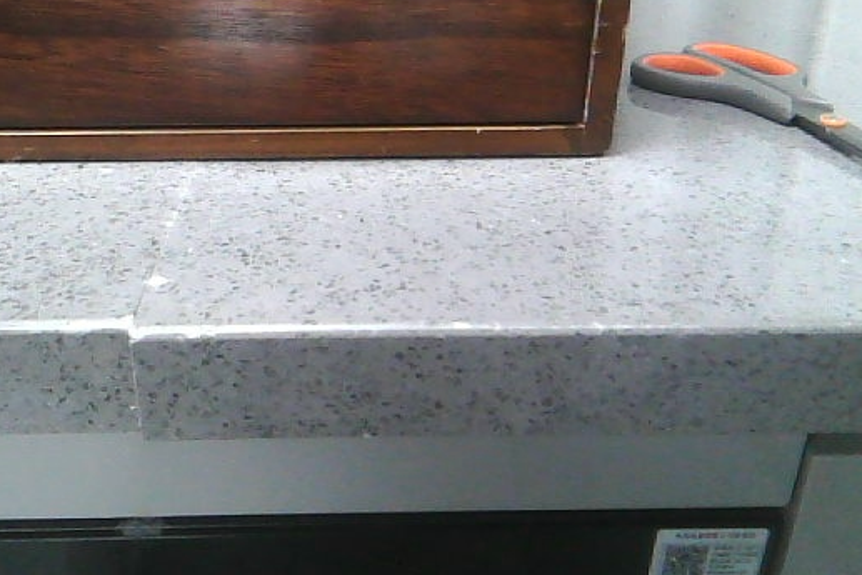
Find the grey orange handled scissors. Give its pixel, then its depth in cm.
(697, 70), 43.4 cm
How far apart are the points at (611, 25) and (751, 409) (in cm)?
15.2
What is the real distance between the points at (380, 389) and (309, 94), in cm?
13.8
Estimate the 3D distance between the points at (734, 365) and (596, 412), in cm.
4.2
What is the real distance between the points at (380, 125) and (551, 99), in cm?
7.1
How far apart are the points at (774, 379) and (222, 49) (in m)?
0.23
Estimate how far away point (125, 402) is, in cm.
25.0
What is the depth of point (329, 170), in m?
0.35
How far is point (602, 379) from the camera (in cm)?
24.3
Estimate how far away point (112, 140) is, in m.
0.34
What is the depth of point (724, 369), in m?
0.24
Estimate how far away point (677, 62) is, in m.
0.44
